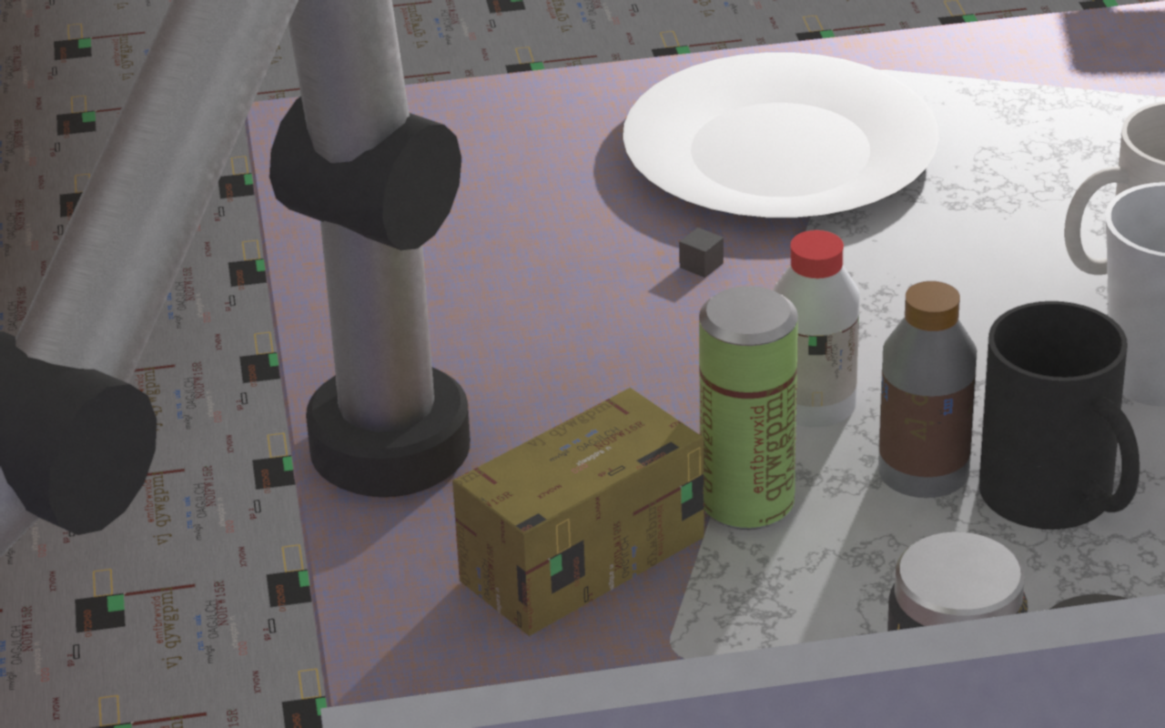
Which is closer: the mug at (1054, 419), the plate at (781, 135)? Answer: the mug
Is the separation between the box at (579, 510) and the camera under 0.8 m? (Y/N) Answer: N
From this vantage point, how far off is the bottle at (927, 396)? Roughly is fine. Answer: 1.6 m
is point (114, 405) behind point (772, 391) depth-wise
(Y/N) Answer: N
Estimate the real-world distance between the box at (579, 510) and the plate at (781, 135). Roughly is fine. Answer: 0.5 m
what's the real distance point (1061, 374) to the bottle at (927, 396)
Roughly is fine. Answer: 0.1 m
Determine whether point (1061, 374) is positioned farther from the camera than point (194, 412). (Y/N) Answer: N
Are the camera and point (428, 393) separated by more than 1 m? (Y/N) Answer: Y
